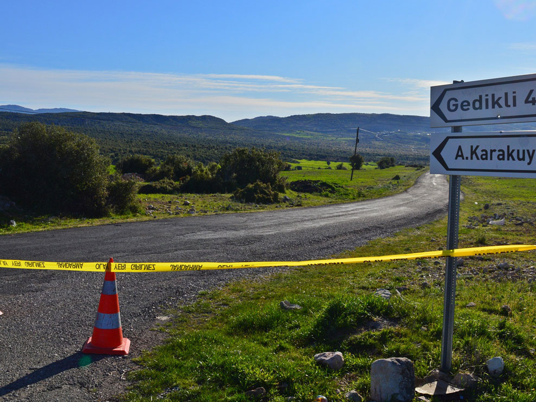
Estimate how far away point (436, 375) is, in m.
4.090
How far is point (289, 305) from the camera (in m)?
6.197
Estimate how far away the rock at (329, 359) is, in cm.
443.0
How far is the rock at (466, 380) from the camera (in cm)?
398.0
